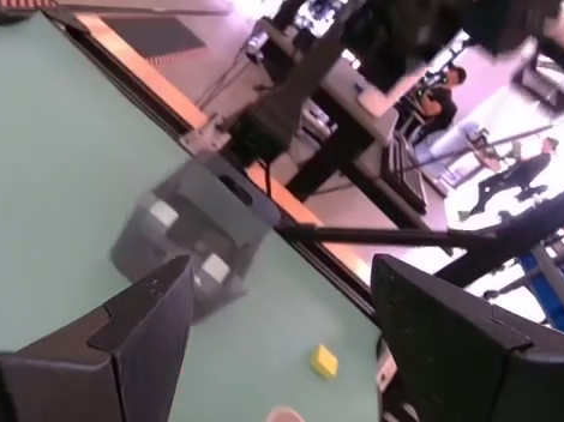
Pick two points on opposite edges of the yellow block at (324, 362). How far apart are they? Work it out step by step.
Actual size: about 4.2 cm
Edges: (314, 352), (336, 375)
Size in pixels = sqrt((336 - 314)^2 + (375 - 352)^2) = 32 px
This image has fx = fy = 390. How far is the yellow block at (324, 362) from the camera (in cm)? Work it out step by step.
Distance = focal length * actual size / size in pixels = 390 * 4.2 / 32 = 51.2 cm
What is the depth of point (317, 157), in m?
1.028
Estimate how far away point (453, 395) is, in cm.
7.1
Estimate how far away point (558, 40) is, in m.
0.189
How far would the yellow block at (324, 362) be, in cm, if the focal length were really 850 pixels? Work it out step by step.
Distance = focal length * actual size / size in pixels = 850 * 4.2 / 32 = 111.6 cm
